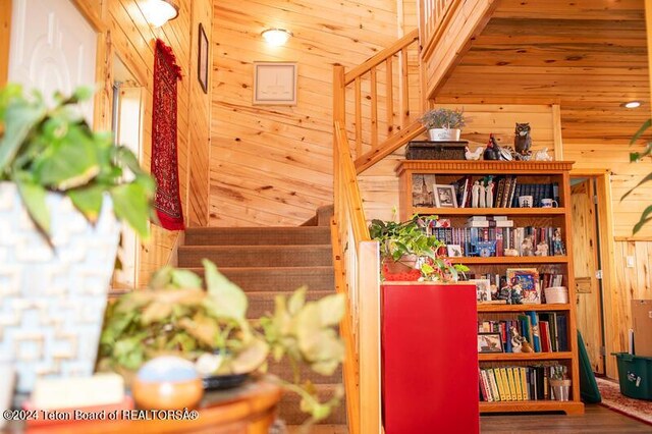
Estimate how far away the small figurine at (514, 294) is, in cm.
460.5
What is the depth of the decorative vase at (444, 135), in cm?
460.5
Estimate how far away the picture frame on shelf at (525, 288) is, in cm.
464.1
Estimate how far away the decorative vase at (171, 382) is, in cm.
71.0
